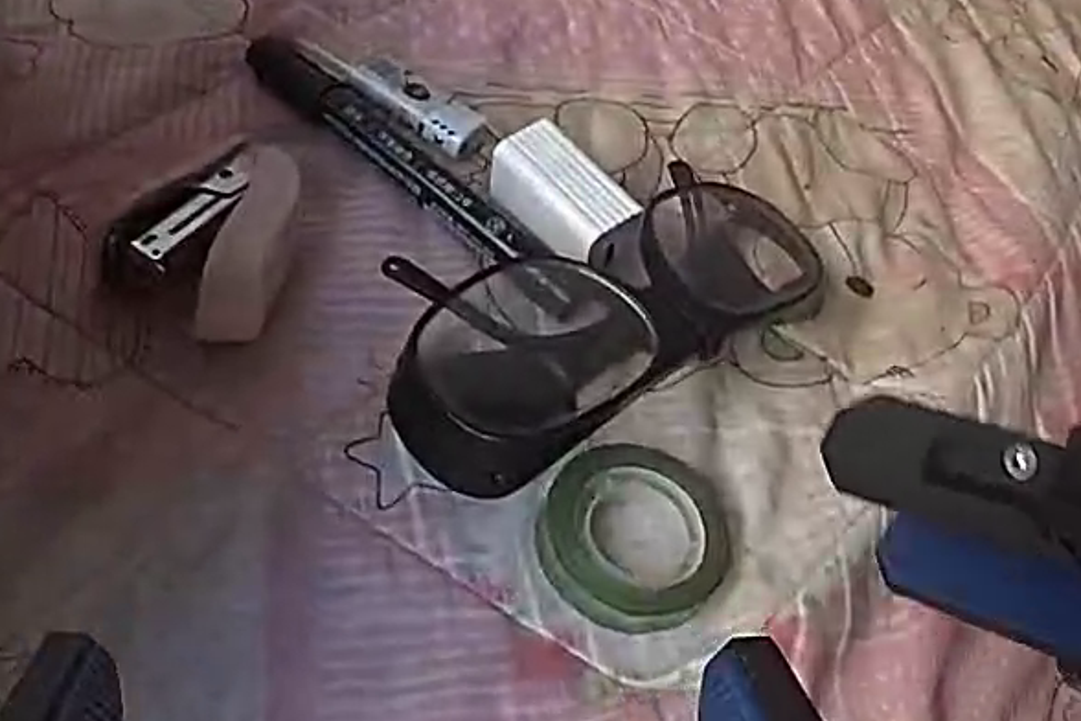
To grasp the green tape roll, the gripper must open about 50 mm.
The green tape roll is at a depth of 284 mm.
